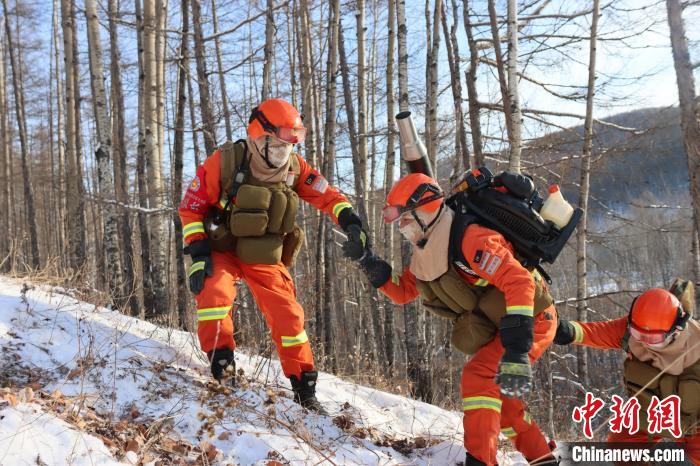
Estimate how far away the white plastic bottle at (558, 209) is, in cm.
333.6
